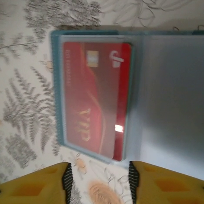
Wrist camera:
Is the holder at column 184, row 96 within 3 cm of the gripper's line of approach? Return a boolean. False
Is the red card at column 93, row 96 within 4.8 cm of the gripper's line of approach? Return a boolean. True
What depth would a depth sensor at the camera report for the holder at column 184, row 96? Around 9.1 cm
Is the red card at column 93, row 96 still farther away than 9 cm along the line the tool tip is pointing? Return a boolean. False
